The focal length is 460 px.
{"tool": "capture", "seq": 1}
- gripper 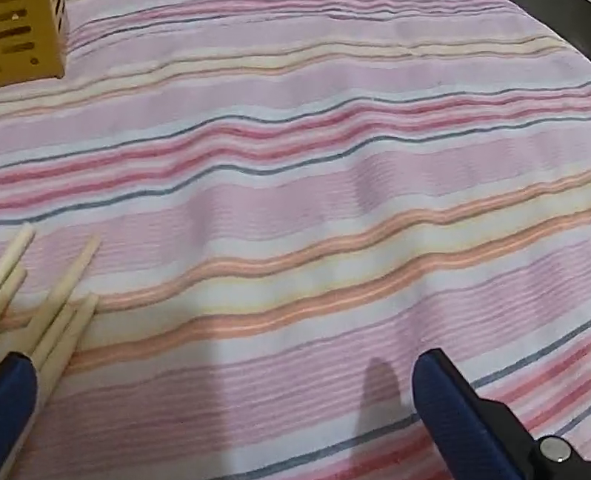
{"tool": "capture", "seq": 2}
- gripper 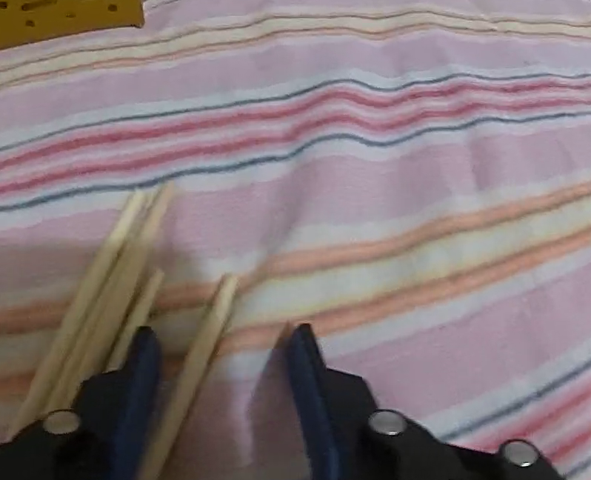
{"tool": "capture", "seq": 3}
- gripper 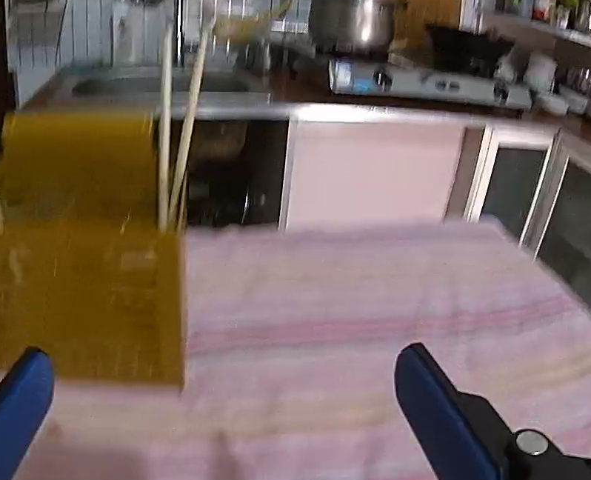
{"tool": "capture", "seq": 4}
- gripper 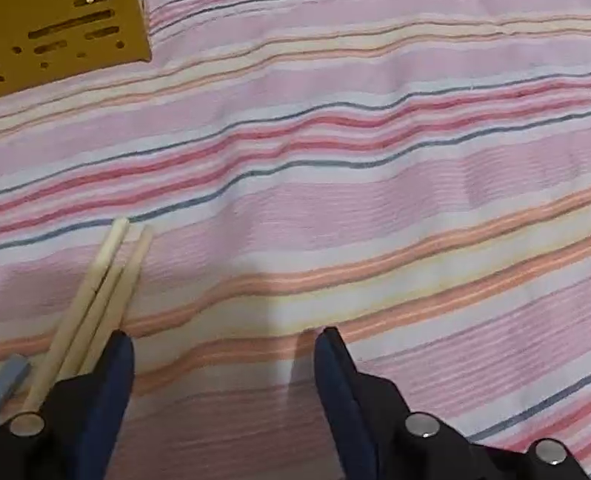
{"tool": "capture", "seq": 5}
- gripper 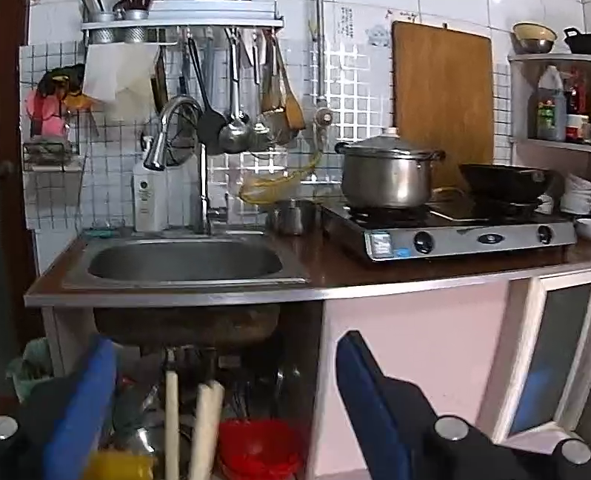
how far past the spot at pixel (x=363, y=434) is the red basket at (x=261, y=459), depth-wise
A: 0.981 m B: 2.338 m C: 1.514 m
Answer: A: 0.981 m
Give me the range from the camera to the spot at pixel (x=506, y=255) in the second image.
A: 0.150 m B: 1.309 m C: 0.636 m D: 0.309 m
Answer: A: 0.150 m
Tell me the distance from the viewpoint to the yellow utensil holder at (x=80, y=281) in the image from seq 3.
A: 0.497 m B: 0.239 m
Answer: B: 0.239 m
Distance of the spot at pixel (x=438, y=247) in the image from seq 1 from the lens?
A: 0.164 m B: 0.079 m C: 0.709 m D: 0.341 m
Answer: A: 0.164 m
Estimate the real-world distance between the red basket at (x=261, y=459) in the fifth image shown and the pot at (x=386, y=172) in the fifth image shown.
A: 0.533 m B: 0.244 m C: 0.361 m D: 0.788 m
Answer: D: 0.788 m
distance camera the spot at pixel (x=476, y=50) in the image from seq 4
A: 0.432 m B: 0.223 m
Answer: B: 0.223 m
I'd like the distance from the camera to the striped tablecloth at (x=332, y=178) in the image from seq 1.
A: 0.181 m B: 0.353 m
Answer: A: 0.181 m
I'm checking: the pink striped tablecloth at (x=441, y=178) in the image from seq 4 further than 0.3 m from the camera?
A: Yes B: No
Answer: B: No
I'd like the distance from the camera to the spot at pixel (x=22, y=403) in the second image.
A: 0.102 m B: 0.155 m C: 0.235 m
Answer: A: 0.102 m
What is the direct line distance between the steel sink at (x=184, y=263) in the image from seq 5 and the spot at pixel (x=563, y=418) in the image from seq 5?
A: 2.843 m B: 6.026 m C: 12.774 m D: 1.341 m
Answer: D: 1.341 m
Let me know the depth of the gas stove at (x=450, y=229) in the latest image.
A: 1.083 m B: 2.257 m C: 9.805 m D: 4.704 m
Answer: A: 1.083 m
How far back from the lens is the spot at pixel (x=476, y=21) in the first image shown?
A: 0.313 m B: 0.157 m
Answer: A: 0.313 m
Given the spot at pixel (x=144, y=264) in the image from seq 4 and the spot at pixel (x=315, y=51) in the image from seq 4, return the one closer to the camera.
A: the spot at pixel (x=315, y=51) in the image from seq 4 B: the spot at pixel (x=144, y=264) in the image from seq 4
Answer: B: the spot at pixel (x=144, y=264) in the image from seq 4
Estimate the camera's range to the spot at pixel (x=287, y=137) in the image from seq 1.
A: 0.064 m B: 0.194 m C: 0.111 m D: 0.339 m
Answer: B: 0.194 m
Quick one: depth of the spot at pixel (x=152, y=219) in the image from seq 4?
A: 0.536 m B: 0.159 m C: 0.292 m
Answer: B: 0.159 m
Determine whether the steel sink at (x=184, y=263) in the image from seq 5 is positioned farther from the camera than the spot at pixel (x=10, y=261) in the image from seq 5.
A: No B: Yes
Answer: A: No
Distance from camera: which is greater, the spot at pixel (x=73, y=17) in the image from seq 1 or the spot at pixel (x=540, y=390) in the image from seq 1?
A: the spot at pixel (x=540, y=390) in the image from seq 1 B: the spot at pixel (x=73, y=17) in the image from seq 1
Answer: B: the spot at pixel (x=73, y=17) in the image from seq 1
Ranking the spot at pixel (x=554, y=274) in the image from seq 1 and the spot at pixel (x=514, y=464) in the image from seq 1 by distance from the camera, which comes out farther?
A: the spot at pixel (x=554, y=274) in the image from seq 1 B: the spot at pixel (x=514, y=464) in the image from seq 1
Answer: A: the spot at pixel (x=554, y=274) in the image from seq 1
